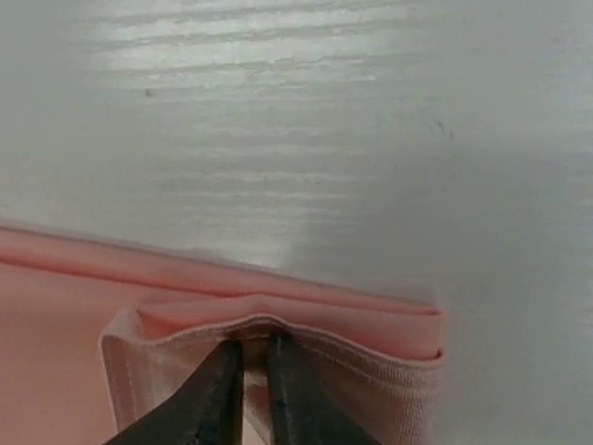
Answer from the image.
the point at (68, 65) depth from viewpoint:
14.7 cm
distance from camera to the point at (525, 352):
13.6 cm
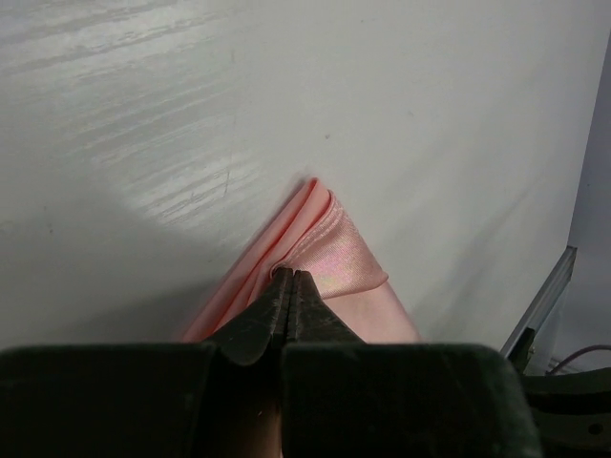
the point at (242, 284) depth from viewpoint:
14.0 cm
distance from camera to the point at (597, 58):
42.7 cm
